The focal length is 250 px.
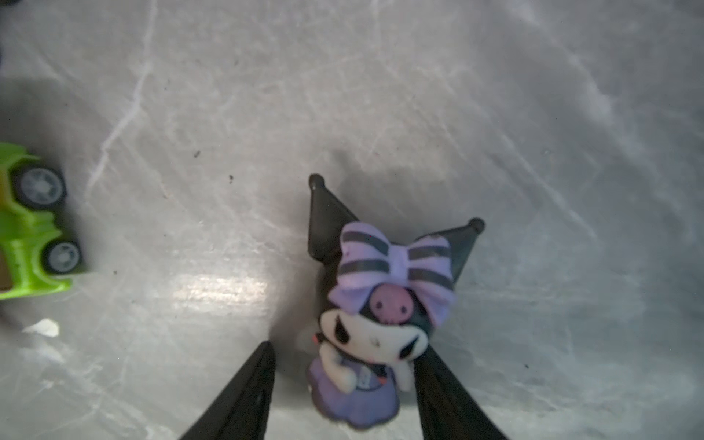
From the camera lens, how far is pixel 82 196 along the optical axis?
8.7 cm

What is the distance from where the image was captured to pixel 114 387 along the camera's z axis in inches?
3.89

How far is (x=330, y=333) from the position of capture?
0.067 m

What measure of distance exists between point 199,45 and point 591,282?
162 mm

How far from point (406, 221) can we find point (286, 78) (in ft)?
0.202

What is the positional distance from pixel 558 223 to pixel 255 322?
0.119 m

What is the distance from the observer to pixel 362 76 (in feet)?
0.269

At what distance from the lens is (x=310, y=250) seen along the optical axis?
0.074 m

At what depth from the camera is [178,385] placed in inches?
3.91

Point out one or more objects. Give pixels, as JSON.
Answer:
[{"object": "black-purple imp", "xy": [380, 327]}]

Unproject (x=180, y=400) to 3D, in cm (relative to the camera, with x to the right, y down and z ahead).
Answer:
(-6.6, 7.2, 10.0)

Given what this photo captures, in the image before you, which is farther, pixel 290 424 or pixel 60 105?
pixel 290 424

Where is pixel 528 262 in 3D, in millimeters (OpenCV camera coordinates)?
(70, 18, 93)

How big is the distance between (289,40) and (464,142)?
6.6 cm

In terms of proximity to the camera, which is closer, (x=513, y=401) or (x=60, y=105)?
(x=60, y=105)

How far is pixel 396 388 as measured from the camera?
0.250 feet

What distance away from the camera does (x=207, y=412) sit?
6.3 centimetres
